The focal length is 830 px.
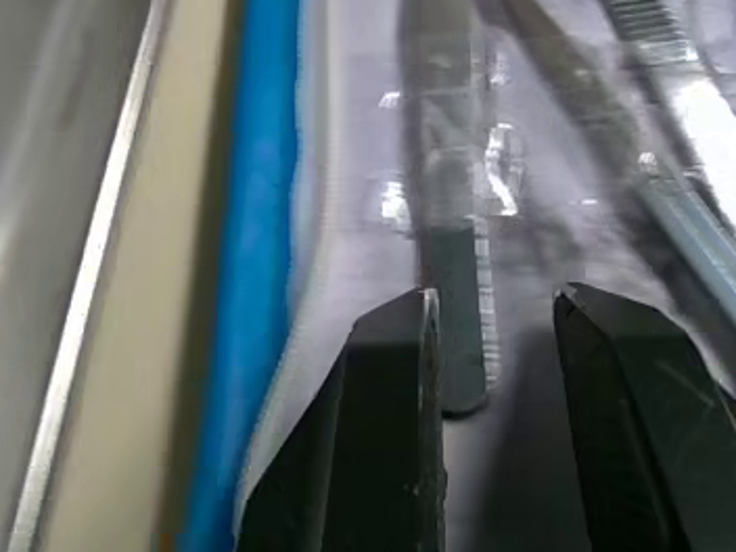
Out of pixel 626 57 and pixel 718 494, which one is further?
pixel 626 57

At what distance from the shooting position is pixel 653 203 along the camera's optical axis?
11.7 centimetres

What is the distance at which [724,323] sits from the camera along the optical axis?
0.107m

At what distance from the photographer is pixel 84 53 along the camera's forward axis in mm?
156

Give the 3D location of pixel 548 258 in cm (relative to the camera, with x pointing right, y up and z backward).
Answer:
(2.6, 0.3, -11.6)

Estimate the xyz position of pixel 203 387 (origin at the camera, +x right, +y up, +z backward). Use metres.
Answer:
(-0.023, -0.015, -0.117)

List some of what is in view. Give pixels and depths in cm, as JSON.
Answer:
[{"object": "slim forceps", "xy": [452, 180], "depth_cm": 12.4}]

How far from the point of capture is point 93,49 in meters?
0.155

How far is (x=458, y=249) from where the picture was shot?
0.117m

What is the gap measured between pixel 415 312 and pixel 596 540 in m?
0.029

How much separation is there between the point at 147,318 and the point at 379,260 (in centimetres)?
3.6

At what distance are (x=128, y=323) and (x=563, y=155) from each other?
0.070 meters

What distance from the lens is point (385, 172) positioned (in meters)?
0.127

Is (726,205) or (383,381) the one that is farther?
(726,205)

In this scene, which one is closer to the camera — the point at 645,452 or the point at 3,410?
the point at 645,452

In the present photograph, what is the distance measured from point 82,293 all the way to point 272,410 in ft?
0.126

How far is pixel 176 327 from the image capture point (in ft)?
0.404

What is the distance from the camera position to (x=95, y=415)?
118 mm
